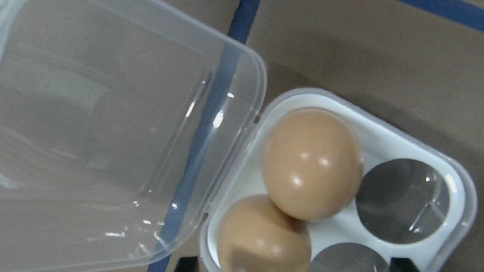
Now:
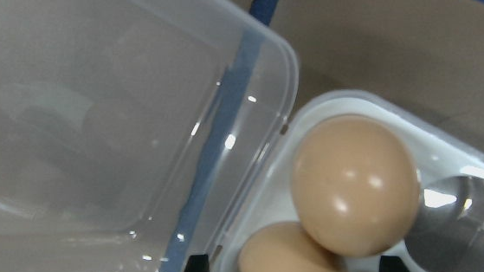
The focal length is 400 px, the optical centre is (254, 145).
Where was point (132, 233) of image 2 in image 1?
[135, 202]
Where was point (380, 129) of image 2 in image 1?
[332, 120]
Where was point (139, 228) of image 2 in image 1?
[141, 198]
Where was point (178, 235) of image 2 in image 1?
[173, 204]
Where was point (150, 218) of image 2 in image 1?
[150, 191]
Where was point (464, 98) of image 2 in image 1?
[414, 93]
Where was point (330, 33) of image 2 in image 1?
[301, 37]
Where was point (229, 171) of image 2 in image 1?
[216, 154]
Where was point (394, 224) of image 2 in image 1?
[339, 195]
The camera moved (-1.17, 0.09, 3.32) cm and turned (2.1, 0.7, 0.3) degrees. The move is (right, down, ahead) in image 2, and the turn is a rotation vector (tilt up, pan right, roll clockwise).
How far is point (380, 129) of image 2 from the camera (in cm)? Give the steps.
Match in image 1: (332, 120)
Lens distortion: small
Without the rotation = (332, 120) rotated by (-2.1, -0.7, -0.3) degrees = (327, 134)
Disparity in x = 327 - 380 = -53 px
Pixels from centre = 327 - 254 = 73 px
Depth = (focal length * move right - pixels from centre * move ahead) / disparity = (400 * (-1.17) - 73 * 3.32) / (-53) = (-468 - 242.36) / (-53) = -710.36 / (-53) = 13.4 cm
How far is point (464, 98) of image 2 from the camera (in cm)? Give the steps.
Match in image 1: (414, 93)
Lens distortion: small
Without the rotation = (414, 93) rotated by (-2.1, -0.7, -0.3) degrees = (407, 107)
Disparity in x = 407 - 464 = -57 px
Pixels from centre = 407 - 254 = 153 px
Depth = (focal length * move right - pixels from centre * move ahead) / disparity = (400 * (-1.17) - 153 * 3.32) / (-57) = (-468 - 507.96) / (-57) = -975.96 / (-57) = 17.1 cm
